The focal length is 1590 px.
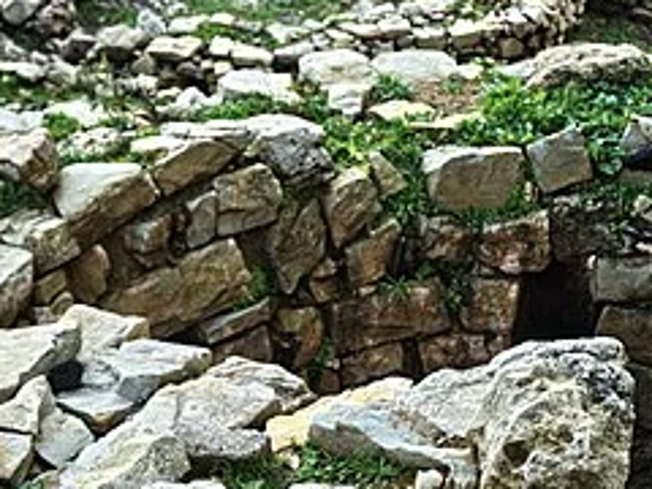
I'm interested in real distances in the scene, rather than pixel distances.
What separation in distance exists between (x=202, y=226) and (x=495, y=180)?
5.03 feet

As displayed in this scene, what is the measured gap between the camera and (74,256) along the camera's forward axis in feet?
25.5

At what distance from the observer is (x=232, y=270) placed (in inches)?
320

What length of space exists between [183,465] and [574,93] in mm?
4199

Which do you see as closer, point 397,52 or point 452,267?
point 452,267

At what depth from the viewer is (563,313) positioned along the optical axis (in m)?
8.72

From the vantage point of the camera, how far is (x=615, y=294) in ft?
27.6

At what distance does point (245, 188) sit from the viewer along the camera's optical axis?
8.13 m

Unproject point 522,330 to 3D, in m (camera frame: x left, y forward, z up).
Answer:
(-1.09, 8.72, -0.47)

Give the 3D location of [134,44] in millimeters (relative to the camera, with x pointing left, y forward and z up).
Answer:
(1289, 11019, 1357)

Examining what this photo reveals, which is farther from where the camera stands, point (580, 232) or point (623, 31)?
point (623, 31)

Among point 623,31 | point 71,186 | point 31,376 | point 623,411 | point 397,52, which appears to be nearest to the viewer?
point 623,411

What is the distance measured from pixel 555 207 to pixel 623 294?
1.96 ft

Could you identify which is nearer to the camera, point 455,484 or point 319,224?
point 455,484

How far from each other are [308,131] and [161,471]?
3.19 m

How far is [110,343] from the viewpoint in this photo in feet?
22.3

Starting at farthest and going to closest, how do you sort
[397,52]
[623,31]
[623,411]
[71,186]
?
[623,31]
[397,52]
[71,186]
[623,411]

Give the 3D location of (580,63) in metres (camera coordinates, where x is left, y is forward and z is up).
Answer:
(-1.45, 8.98, 1.04)

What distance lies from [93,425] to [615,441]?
208 centimetres

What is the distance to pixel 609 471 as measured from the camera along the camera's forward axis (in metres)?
4.91

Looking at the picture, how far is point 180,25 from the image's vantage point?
448 inches

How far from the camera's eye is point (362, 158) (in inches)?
330

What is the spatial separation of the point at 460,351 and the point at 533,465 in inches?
146
